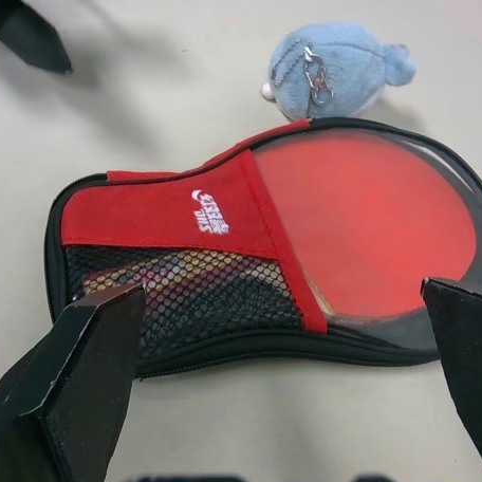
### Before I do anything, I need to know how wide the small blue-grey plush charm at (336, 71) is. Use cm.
5.8 cm

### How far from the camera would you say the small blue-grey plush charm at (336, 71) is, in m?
0.249 m

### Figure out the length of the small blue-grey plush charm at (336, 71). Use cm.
9.0 cm

